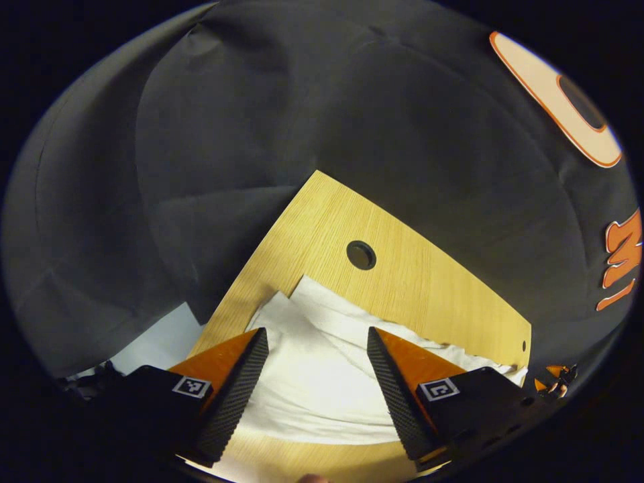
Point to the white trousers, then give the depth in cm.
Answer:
[320, 376], 22.6 cm

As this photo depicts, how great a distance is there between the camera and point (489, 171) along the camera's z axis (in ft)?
0.819

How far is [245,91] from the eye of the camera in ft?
0.692

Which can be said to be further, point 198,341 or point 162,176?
point 162,176

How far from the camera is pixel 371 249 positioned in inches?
15.58

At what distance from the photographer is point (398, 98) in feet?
0.711

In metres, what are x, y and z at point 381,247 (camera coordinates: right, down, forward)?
(0.117, 0.013, 0.411)

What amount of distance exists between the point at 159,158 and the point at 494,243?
66.8 centimetres

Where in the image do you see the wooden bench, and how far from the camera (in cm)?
[426, 288], 40.2 cm

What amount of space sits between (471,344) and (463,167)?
45.3cm

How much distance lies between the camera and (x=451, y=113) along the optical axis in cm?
20.3

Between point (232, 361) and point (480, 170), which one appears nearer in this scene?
point (232, 361)

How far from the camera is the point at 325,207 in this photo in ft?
1.332

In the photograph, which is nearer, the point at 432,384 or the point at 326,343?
the point at 432,384

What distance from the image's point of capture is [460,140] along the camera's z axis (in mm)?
233

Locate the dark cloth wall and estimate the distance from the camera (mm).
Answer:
[267, 121], 275 mm

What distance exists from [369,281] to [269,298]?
17.2 centimetres

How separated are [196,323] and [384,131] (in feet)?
3.344

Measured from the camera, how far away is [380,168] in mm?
355

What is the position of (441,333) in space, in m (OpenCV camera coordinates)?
(0.244, 0.210, 0.352)
